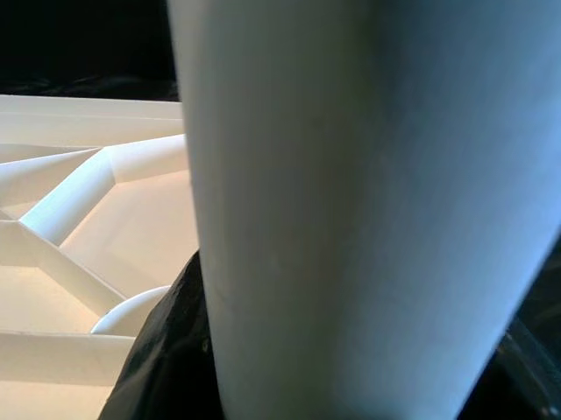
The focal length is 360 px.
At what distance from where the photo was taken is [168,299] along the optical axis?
6.3 centimetres

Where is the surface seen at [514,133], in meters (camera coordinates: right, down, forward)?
(0.029, -0.009, 0.044)

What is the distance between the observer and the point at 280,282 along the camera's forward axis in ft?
0.173

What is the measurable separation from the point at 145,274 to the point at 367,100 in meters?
0.163

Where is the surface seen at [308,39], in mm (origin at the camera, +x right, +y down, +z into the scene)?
(3, -18, 39)

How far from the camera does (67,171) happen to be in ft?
0.829

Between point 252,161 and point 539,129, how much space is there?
0.037 metres

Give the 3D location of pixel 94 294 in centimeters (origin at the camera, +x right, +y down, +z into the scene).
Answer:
(-8.8, 4.2, 16.7)

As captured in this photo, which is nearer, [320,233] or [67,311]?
[320,233]

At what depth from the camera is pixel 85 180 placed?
0.798 ft

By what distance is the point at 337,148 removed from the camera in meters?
0.043

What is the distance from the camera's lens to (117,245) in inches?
7.87

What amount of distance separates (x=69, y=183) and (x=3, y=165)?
48 mm

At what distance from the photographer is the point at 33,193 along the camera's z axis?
239mm

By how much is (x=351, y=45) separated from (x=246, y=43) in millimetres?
12

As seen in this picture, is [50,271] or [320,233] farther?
[50,271]

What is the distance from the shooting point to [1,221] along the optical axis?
20.2 cm

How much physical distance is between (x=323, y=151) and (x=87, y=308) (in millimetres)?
159

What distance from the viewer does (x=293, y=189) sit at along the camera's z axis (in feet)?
0.152

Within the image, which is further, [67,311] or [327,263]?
[67,311]

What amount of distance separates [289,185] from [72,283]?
0.563 feet
